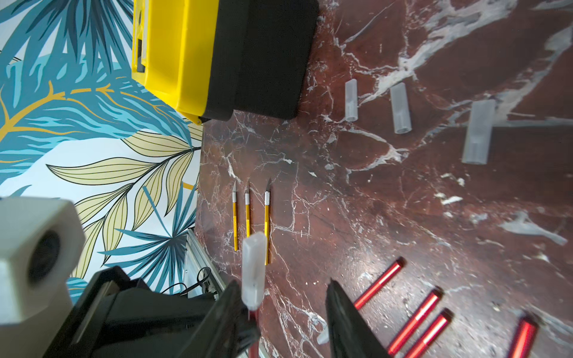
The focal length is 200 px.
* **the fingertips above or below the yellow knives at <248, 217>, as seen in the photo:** below
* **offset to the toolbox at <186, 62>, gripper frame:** 3 inches to the left / 4 inches up / 5 inches forward
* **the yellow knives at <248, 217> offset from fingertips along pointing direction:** 10 inches
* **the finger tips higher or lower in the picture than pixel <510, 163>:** lower
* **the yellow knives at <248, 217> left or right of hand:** left
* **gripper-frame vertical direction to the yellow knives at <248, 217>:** down
